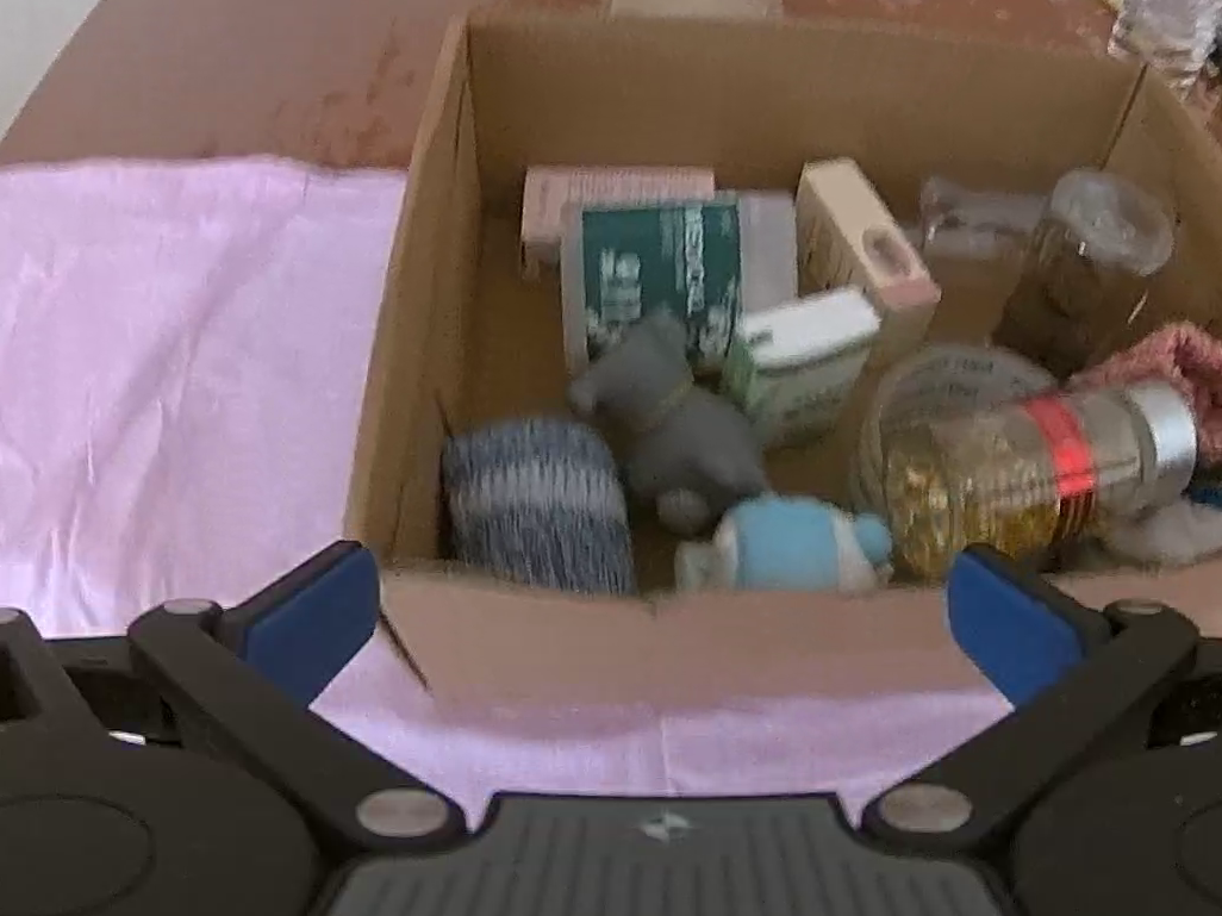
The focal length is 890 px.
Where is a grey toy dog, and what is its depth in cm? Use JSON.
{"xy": [690, 462], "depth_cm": 25.7}
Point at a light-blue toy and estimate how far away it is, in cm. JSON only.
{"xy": [770, 542], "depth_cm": 22.5}
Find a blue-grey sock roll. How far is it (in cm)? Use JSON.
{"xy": [538, 505], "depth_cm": 25.0}
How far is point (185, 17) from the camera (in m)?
0.489
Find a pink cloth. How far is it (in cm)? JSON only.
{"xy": [108, 413], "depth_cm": 29.9}
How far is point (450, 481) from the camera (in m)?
0.257
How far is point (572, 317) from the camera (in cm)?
29.8
